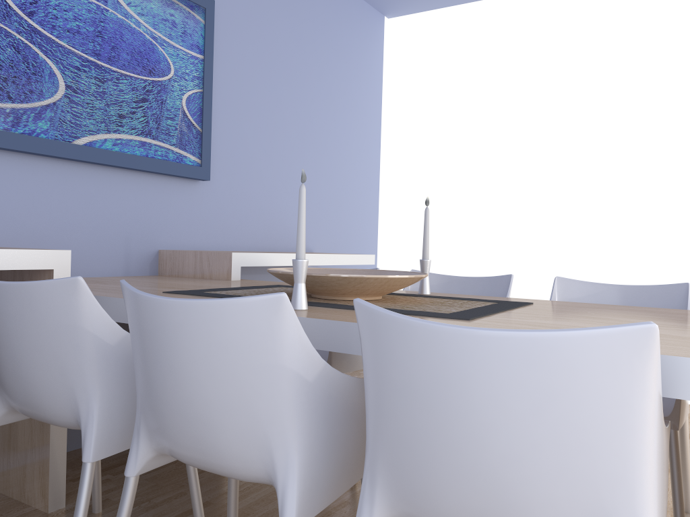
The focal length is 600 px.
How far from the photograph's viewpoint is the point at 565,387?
77 centimetres

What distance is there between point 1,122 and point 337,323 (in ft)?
5.24

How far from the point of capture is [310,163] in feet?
12.7

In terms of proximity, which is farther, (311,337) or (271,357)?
(311,337)

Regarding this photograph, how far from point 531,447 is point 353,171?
3656mm

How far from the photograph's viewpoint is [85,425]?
1.38m

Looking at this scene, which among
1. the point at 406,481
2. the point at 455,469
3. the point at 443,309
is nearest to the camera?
the point at 455,469

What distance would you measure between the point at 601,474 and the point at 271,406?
55 cm

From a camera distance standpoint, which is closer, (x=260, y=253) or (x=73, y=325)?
(x=73, y=325)

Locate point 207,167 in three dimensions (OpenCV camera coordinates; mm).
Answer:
(-685, -456, 2987)

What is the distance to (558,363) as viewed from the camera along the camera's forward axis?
0.76 metres

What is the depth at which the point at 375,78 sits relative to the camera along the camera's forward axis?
15.0 ft

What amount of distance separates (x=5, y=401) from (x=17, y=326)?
0.99ft

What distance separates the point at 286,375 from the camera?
3.51 ft

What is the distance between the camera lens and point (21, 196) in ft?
7.41

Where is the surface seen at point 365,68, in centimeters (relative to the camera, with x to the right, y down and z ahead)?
(15, -141, 443)

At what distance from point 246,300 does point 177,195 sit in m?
2.02

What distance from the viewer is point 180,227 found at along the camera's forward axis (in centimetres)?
294

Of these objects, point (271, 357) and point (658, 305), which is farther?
point (658, 305)

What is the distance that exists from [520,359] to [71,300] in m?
1.02

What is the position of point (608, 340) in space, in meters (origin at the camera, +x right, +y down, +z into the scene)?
(0.33, 0.10, 0.75)

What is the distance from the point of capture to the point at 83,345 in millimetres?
1369

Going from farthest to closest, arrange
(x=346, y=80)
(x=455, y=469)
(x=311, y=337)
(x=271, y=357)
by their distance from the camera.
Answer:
(x=346, y=80) → (x=311, y=337) → (x=271, y=357) → (x=455, y=469)
